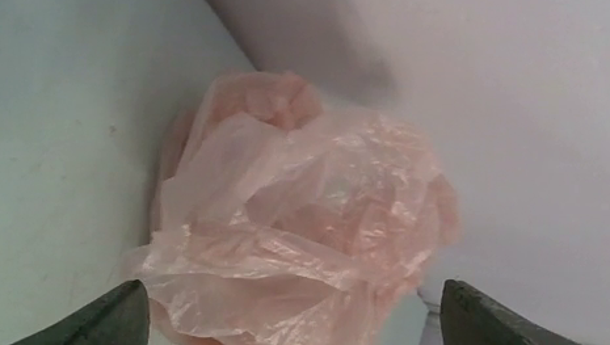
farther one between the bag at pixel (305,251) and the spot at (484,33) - the spot at (484,33)
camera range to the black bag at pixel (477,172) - not in this picture
